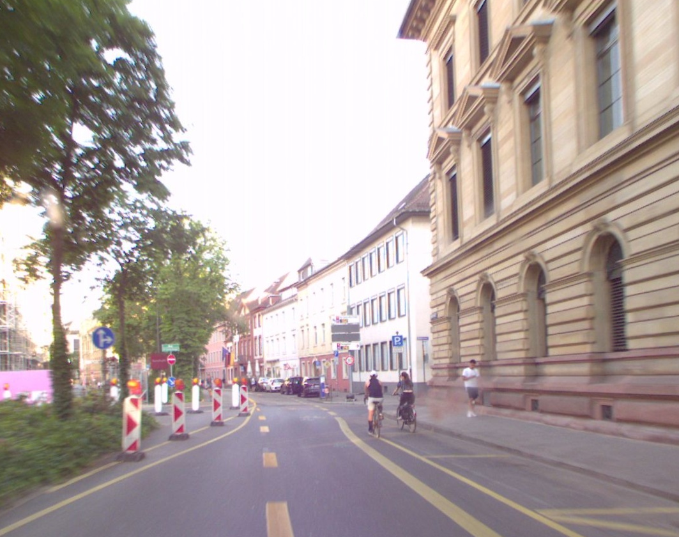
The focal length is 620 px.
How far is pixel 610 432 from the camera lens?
1296cm

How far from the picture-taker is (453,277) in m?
23.9

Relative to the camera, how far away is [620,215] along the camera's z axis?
13506 millimetres

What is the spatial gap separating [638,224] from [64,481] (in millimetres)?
11430

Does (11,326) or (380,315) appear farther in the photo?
(11,326)

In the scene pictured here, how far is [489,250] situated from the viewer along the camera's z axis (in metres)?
20.5

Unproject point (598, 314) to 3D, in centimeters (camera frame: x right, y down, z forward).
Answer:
(583, 112, 1453)

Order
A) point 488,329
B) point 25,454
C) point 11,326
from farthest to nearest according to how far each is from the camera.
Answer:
point 11,326 → point 488,329 → point 25,454

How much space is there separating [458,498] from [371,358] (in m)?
39.7

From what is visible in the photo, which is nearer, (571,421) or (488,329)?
(571,421)

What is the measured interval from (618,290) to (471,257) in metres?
8.08

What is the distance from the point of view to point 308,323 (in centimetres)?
6530

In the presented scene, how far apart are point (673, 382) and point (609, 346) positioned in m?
3.11

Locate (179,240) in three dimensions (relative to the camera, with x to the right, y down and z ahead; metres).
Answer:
(-5.16, -0.81, 19.80)

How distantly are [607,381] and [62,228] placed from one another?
471 inches

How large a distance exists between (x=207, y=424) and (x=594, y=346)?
11432 millimetres

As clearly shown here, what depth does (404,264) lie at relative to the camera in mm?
40780

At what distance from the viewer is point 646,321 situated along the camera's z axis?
40.6 feet

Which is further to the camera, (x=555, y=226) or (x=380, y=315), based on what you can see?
(x=380, y=315)

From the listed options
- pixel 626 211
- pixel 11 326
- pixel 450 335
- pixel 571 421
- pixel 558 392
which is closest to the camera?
pixel 626 211

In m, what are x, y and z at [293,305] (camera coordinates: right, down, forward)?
(-5.49, 4.39, 71.39)

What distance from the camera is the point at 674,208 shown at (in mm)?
11839

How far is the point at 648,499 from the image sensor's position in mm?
7512
